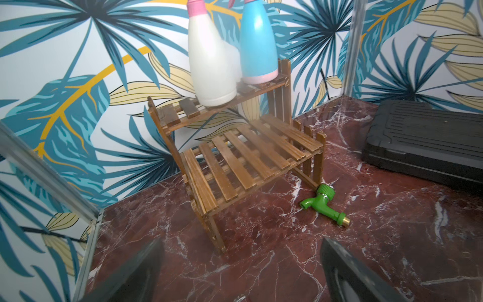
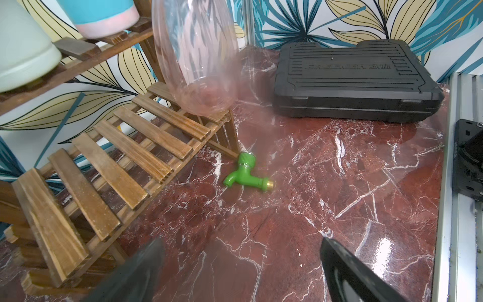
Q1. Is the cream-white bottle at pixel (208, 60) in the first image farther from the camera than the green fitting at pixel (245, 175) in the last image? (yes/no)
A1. No.

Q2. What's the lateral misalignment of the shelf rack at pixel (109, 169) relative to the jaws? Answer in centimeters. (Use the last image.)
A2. Left 19.8 cm.

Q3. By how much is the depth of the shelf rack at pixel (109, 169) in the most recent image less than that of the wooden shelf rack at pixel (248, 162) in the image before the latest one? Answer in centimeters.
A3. 12.9 cm.

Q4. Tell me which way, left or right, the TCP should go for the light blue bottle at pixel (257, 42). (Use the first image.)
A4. Right.

